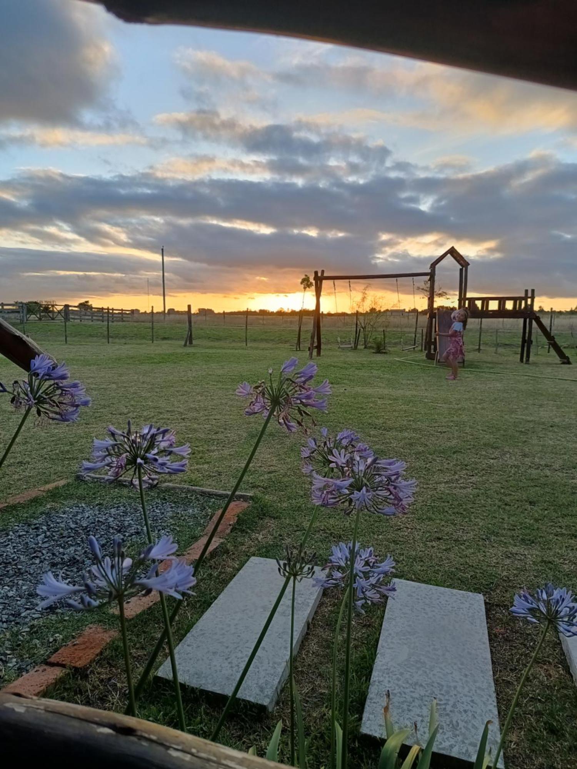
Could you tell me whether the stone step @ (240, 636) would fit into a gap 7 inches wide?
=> Nope
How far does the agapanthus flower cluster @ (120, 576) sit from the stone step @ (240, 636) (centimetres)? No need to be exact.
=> 124
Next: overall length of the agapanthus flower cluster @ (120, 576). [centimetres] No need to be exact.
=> 19
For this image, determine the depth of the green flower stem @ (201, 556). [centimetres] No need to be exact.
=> 85
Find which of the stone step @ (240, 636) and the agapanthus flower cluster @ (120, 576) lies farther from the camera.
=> stone step
